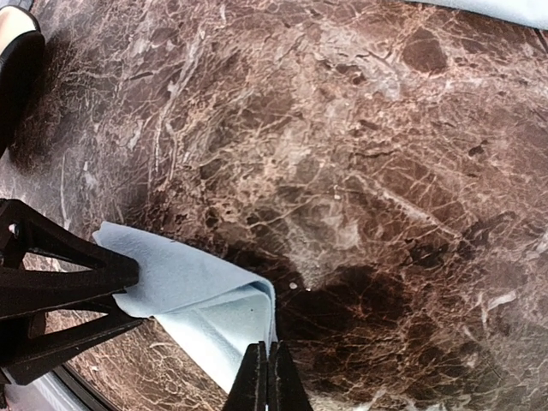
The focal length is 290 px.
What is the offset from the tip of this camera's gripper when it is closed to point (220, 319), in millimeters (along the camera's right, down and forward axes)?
(-19, -5, 22)

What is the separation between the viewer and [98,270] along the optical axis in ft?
0.362

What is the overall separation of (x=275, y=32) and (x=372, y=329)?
0.116m

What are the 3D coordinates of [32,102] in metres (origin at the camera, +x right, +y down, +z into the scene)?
(-0.204, -0.090, 0.189)

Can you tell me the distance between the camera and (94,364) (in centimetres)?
17.2

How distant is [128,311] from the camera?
0.125 meters

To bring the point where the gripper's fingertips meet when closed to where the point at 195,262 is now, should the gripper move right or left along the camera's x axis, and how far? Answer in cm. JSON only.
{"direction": "left", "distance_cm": 2.9}

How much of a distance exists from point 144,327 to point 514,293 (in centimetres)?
16.9

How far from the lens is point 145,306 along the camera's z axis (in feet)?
0.410

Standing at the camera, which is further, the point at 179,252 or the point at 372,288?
the point at 179,252

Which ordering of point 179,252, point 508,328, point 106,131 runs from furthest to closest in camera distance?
point 106,131, point 179,252, point 508,328

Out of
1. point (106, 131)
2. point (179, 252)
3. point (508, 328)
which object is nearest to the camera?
point (508, 328)

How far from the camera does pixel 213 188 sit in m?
0.116

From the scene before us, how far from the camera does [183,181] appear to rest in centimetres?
12.1

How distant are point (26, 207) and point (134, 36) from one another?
10.6 centimetres

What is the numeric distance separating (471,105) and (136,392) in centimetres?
23.0

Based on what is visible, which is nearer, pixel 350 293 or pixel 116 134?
pixel 350 293

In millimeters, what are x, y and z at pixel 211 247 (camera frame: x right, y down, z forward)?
(-22, 17, 118)

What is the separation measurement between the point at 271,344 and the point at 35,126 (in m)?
0.241

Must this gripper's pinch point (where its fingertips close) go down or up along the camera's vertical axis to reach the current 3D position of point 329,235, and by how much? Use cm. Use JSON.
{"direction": "up", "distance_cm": 4.2}

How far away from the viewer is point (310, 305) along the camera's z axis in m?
0.103

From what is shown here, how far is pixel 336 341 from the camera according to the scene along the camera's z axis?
100mm

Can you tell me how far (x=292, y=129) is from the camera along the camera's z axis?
0.101m

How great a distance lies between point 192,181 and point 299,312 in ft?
0.222

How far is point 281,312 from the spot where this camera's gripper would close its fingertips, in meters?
0.019

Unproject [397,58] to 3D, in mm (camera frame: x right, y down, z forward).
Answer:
(44, -50, 84)
